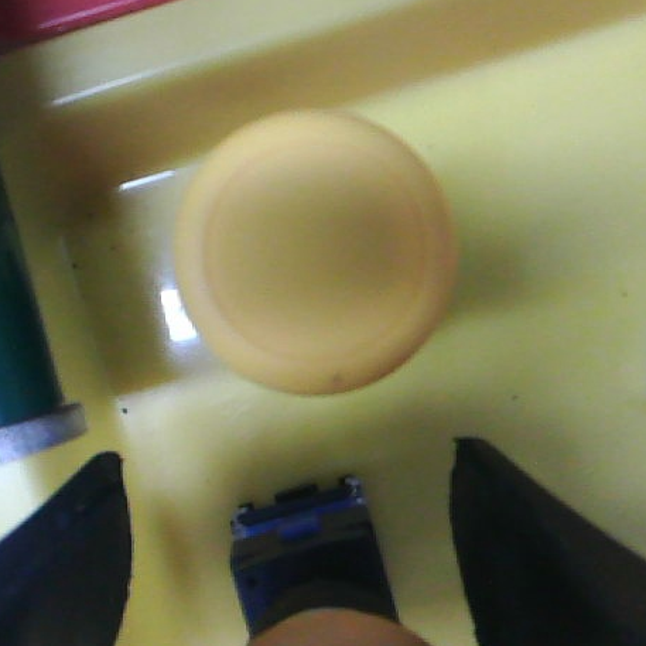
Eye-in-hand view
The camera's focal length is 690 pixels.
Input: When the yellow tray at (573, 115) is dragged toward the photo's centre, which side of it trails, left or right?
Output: right
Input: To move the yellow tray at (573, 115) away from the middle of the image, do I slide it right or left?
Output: right
